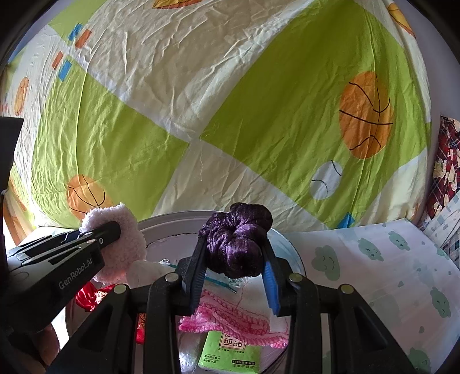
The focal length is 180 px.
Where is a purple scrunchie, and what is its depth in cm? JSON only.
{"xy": [235, 235], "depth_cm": 11.1}
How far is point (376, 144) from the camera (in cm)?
23.0
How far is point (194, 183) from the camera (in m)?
0.283
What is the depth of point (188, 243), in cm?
28.2
